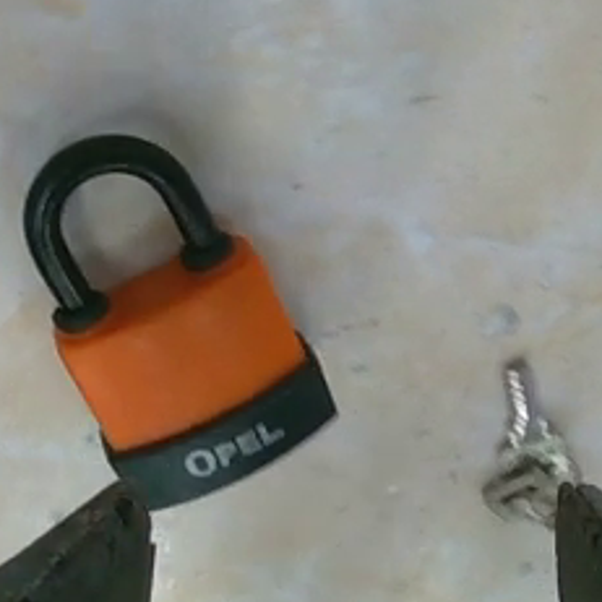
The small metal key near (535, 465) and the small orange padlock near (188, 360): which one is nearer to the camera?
The small orange padlock.

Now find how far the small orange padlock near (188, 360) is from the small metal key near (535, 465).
11.4cm.

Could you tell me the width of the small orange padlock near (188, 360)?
4.0cm.

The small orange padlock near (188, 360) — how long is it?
7.1cm.

